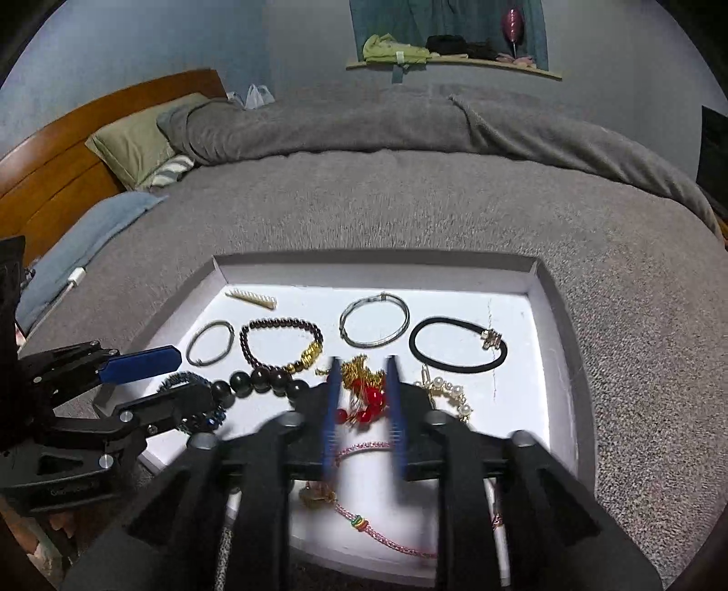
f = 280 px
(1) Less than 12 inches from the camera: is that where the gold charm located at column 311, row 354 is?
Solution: yes
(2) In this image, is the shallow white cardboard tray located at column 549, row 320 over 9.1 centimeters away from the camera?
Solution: yes
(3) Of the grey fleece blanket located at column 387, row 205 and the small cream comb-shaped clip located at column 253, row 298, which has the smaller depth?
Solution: The small cream comb-shaped clip is the nearer one.
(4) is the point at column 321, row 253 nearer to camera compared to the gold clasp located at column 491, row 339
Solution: no
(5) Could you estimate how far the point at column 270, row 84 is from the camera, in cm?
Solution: It's 170.3 centimeters away.
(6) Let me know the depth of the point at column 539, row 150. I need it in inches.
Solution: I'd estimate 16.9 inches.
